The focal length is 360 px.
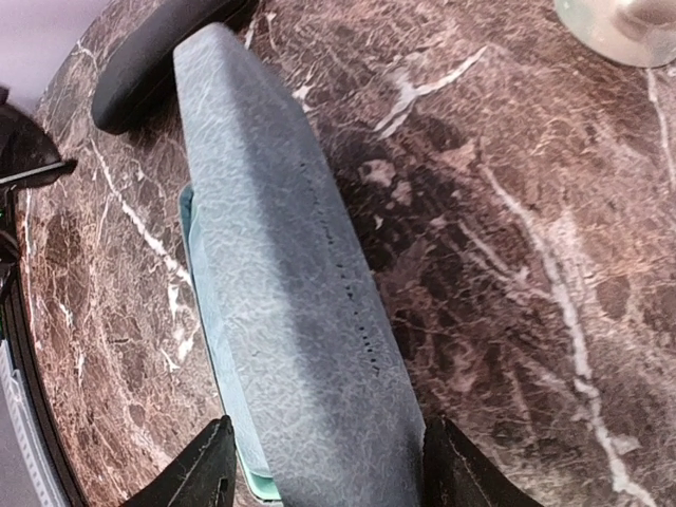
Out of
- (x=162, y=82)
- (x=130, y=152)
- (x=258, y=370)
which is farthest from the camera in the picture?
(x=130, y=152)

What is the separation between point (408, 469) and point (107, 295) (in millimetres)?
225

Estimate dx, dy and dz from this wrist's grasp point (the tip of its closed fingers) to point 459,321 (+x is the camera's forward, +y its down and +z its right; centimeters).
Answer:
(3.8, -2.6, 5.0)

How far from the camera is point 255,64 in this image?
10.6 cm

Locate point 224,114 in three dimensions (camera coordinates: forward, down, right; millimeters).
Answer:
(81, -34, -25)

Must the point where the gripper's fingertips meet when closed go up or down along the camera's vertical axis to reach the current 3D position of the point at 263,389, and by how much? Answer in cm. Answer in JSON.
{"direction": "up", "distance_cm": 2.6}

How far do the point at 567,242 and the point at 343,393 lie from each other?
0.106 meters

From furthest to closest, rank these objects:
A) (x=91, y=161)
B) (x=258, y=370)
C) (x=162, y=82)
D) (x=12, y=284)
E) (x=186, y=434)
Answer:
1. (x=12, y=284)
2. (x=91, y=161)
3. (x=162, y=82)
4. (x=186, y=434)
5. (x=258, y=370)

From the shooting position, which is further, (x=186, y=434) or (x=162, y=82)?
(x=162, y=82)

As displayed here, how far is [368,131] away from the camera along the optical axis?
16.0cm

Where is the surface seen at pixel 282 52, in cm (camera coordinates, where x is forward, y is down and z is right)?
(19.2, -12.0, -2.7)

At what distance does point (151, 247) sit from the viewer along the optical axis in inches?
8.13

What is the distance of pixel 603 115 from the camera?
4.61 inches

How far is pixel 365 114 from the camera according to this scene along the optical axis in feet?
0.533

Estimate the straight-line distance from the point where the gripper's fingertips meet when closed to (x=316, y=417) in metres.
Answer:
0.038

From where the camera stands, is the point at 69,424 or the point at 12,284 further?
the point at 12,284

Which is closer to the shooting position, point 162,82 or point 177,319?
point 177,319

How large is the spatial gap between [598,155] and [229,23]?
0.226m

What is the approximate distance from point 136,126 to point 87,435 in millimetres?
243

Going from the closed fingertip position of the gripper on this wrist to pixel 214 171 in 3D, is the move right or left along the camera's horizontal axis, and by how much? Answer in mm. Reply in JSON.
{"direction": "left", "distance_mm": 26}

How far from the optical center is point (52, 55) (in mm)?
380

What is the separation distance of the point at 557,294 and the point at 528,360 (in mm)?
27

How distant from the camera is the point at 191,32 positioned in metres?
0.191

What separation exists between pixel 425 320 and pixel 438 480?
66mm

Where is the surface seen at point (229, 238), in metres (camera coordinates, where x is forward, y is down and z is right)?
(0.074, -0.003, -0.021)

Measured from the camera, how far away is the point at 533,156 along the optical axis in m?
0.128

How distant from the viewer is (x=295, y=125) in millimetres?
116
